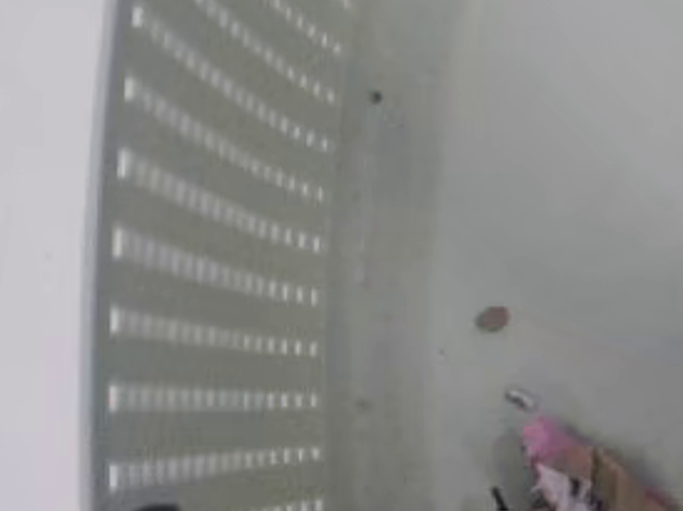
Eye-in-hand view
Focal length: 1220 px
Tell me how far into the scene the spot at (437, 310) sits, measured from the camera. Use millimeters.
Maybe 255 mm.
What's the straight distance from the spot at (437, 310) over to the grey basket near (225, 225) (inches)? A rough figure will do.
The distance is about 2 in.
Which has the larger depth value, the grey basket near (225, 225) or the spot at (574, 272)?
The spot at (574, 272), I'd say.
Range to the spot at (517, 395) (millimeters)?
Approximately 249 mm.
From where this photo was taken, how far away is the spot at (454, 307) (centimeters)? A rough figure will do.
Roughly 25 cm.
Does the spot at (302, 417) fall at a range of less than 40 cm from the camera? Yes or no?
yes
